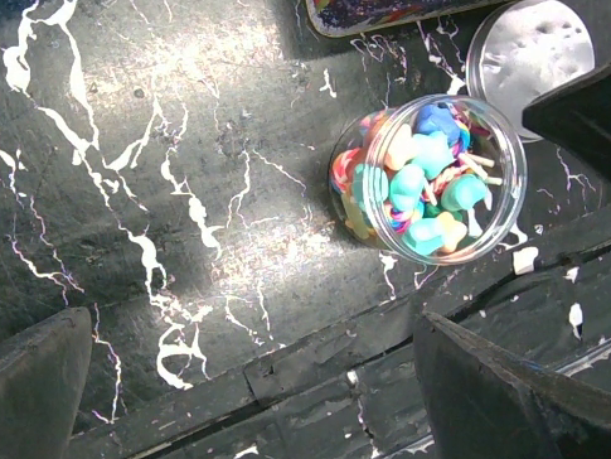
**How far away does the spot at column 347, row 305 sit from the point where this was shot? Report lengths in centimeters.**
32.3 cm

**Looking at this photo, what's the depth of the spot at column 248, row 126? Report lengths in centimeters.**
29.5 cm

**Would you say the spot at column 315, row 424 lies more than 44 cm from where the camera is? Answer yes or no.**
no

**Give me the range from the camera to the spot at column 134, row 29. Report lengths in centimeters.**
27.2 cm

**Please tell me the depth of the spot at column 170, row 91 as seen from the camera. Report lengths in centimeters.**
28.0 cm

